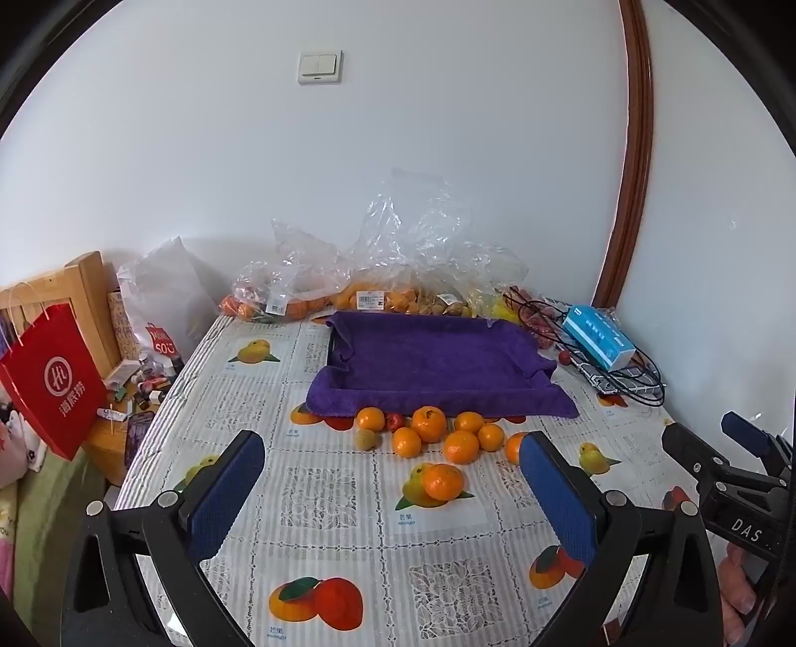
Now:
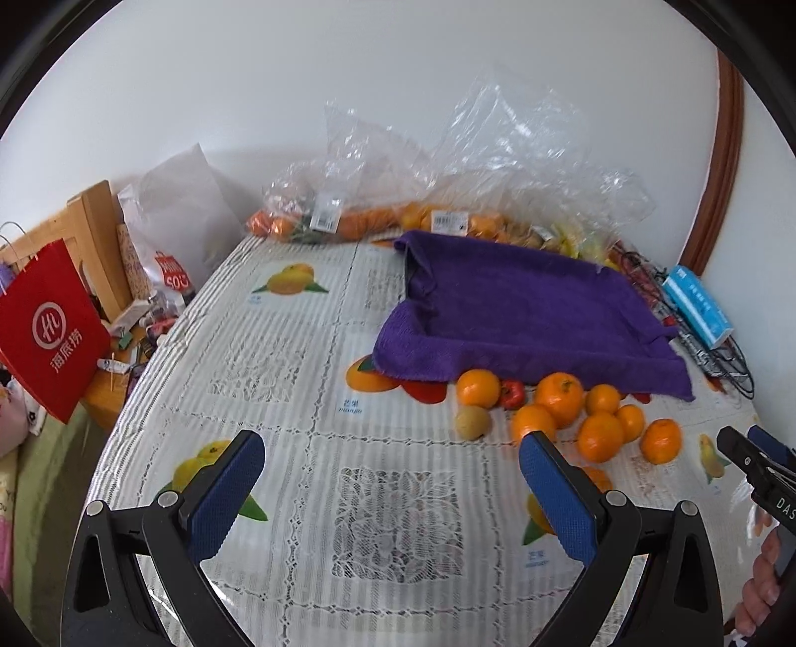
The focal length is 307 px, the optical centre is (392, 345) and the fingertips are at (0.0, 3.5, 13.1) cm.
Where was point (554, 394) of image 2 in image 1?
[422, 420]
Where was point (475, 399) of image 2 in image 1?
[367, 425]
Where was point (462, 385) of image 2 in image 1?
[359, 418]
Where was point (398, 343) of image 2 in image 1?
[319, 394]
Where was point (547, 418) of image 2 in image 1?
[414, 436]
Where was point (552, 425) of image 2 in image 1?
[419, 440]
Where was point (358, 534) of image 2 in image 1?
[295, 500]
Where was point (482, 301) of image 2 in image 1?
[387, 362]
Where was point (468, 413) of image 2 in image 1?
[362, 434]
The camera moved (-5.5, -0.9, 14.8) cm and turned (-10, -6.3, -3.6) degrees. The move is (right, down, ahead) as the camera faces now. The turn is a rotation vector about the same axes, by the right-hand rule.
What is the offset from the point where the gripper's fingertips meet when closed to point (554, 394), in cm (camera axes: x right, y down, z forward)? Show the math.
Match in image 1: (422, 420)
Lens distortion: too large to triangulate
Depth ~ 20.5 cm
Right of the camera ~ 12.1 cm
Down from the camera ~ 3.7 cm
Offset = (right, down, depth) - fingertips = (12.1, 3.7, 20.5) - (0.0, 3.5, 13.1) = (12.1, 0.2, 7.4) cm
Would closing now pinch that exact spot? no
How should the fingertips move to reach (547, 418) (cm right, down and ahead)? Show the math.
Match in image 1: (414, 436)
Lens distortion: too large to triangulate
Depth ~ 19.5 cm
Right of the camera ~ 11.1 cm
Down from the camera ~ 5.2 cm
Offset = (right, down, depth) - fingertips = (11.1, 5.2, 19.5) - (0.0, 3.5, 13.1) = (11.1, 1.7, 6.4) cm
Would closing now pinch that exact spot? no
